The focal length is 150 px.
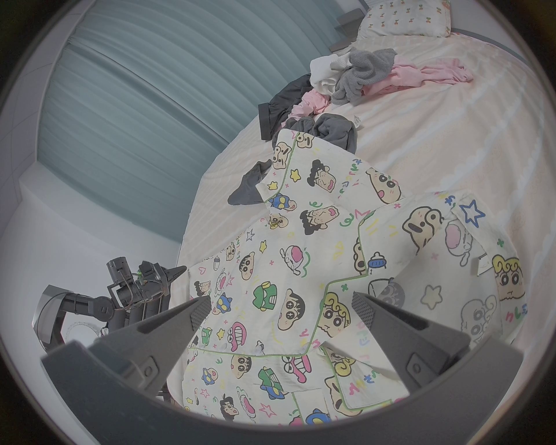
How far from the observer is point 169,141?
110.2cm

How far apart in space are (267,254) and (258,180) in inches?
6.94

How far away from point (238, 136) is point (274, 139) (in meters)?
0.723

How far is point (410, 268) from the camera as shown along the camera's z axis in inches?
4.50

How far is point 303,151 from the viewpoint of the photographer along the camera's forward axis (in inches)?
9.16

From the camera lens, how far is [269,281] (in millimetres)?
231

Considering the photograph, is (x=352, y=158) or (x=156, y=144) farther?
(x=156, y=144)

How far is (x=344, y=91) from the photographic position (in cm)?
25.8

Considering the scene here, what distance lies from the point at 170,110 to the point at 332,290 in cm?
161.6

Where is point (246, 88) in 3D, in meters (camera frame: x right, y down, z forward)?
(-0.260, -1.111, 0.965)

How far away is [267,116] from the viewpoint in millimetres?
433

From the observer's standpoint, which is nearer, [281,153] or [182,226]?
[281,153]

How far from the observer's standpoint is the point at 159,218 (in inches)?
65.77

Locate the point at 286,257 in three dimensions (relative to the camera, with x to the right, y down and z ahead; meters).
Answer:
(0.015, 0.053, 0.229)

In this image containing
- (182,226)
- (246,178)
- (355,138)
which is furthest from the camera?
(182,226)

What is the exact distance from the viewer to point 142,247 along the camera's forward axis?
5.084ft

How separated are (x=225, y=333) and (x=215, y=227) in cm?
33.2

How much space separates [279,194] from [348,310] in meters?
0.215

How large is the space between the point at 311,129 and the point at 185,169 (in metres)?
1.516

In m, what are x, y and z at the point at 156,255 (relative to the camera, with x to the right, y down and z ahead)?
(-1.647, 0.449, 1.668)

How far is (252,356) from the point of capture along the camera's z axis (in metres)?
0.177

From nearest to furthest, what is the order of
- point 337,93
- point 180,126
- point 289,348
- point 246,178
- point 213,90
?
point 289,348 < point 337,93 < point 246,178 < point 213,90 < point 180,126
